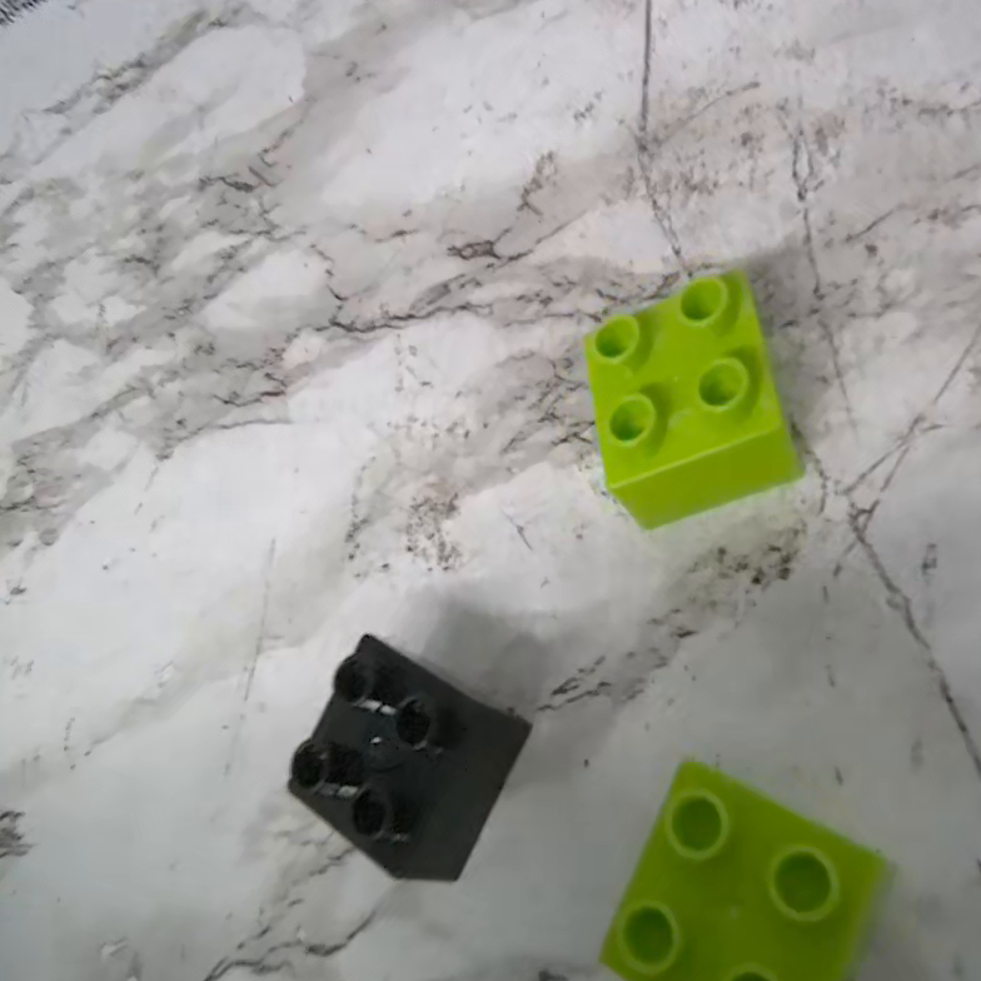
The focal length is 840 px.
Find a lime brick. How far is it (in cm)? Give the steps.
Pixel: (748, 910)
Opposite edges: (635, 871), (849, 977)
Size in the image = sqrt((849 - 635)^2 + (977 - 871)^2) = 239 px
Actual size ≈ 3.2 cm
Depth = focal length * actual size / size in the image = 840 * 3.2 / 239 = 11.2 cm
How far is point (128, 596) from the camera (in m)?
0.222
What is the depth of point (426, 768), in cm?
15.0
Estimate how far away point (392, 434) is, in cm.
19.8
